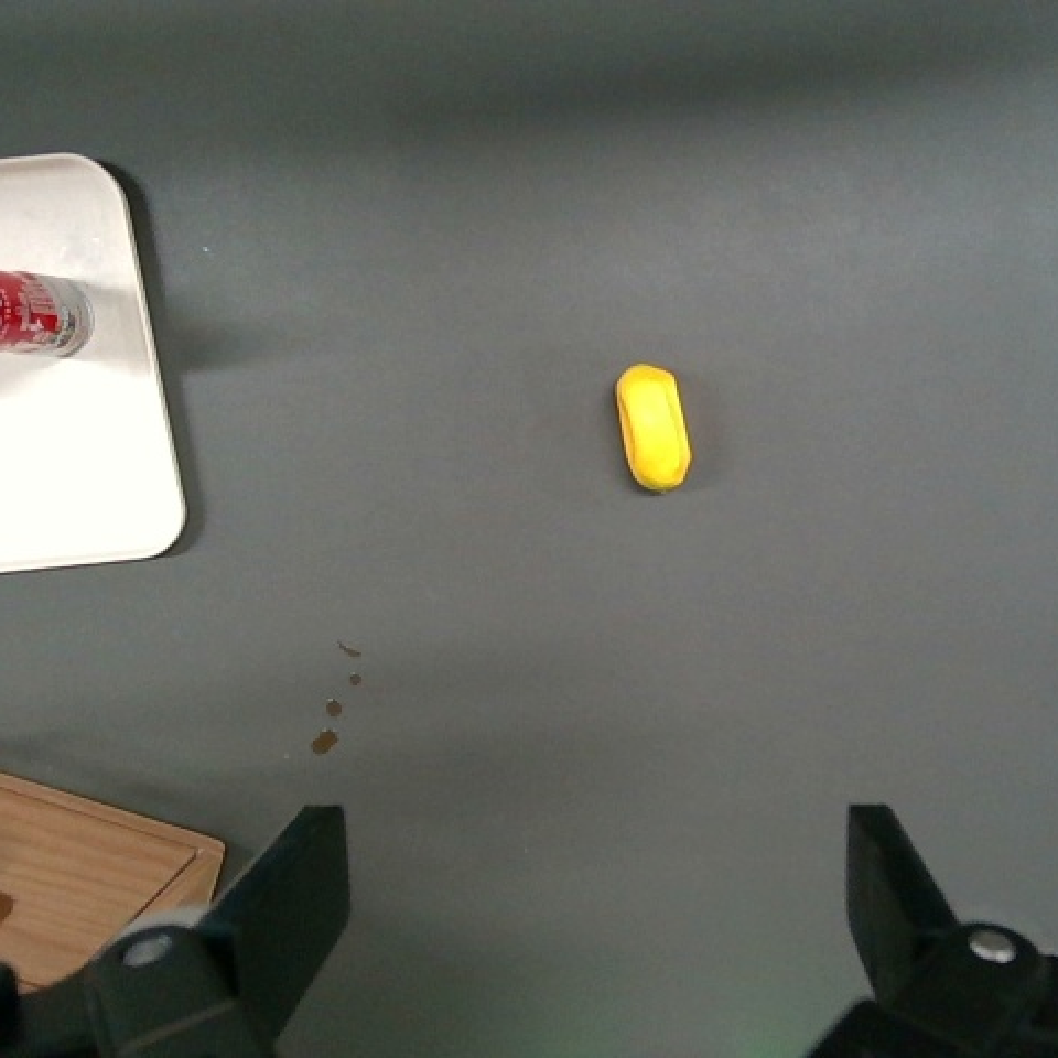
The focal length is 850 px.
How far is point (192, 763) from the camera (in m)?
0.622
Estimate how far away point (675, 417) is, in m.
0.545
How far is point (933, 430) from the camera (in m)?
0.592
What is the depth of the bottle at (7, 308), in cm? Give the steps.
Real size ≈ 4.9 cm
Opposite edges: (6, 354), (9, 273)
Size in the image = √((9 - 6)² + (354 - 273)²) = 81 px
Distance from the camera = focal length · real size / size in the image = 850 · 4.9 / 81 = 51.4 cm
